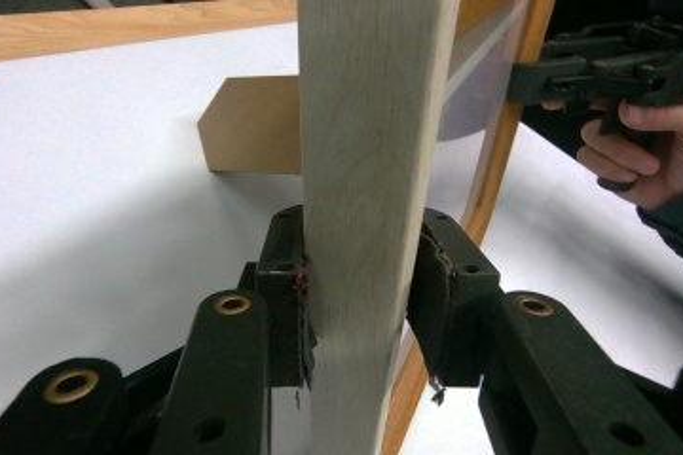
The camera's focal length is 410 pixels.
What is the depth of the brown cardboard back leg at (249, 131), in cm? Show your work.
Real span ≈ 5.2 cm
Edges: (249, 78), (249, 171)
Span in pixels = 171 - 78 = 93 px
Distance from the camera = focal length × real span / span in pixels = 410 × 5.2 / 93 = 22.9 cm
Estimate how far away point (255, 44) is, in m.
0.391
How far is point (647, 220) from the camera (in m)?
0.321
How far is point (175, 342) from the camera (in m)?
0.187
